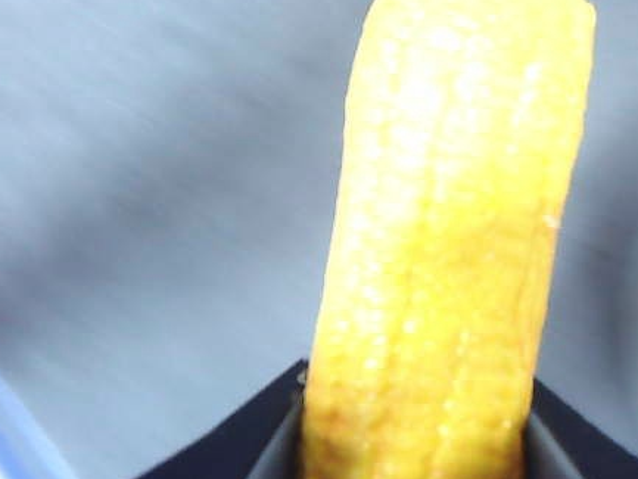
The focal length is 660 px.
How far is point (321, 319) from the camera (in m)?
0.100
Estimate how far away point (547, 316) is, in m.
0.324
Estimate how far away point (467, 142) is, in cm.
9.5
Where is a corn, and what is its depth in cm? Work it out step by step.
Pixel: (445, 266)
Edges: (329, 260), (546, 292)
Size in pixels = √((546 − 329)² + (292 − 260)²) = 219 px
Real size ≈ 3.3 cm
Depth = focal length × real size / size in pixels = 660 × 3.3 / 219 = 9.9 cm
